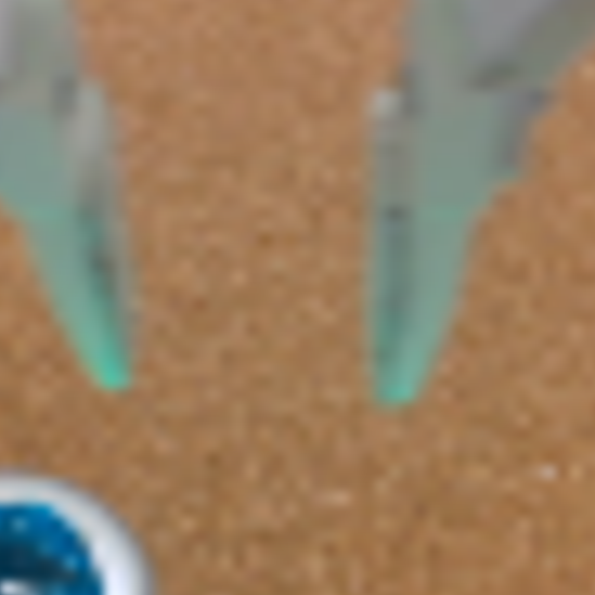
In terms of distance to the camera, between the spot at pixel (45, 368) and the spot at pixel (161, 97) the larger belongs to the spot at pixel (161, 97).
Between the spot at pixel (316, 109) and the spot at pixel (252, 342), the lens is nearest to the spot at pixel (252, 342).
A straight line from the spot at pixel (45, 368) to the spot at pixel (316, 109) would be 5.4 inches long.
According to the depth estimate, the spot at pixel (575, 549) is 13.6 inches from the camera.
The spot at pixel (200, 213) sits 16.3 inches from the camera.
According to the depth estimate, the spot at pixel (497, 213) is 16.8 inches from the camera.
